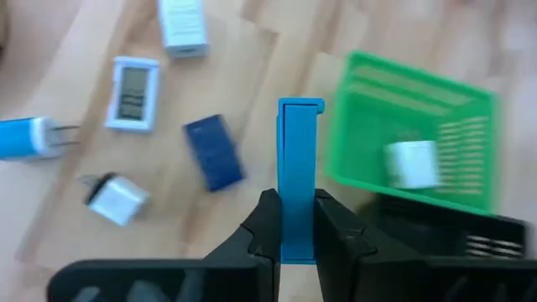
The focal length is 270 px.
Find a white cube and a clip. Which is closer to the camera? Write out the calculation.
White cube: pixel (411, 164), depth ≈ 24.8 cm
Clip: pixel (298, 179), depth ≈ 9.5 cm
Depths: 9.5 < 24.8
Closer: clip
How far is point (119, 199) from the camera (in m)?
0.200
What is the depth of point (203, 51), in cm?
24.8
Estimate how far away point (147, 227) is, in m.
0.227
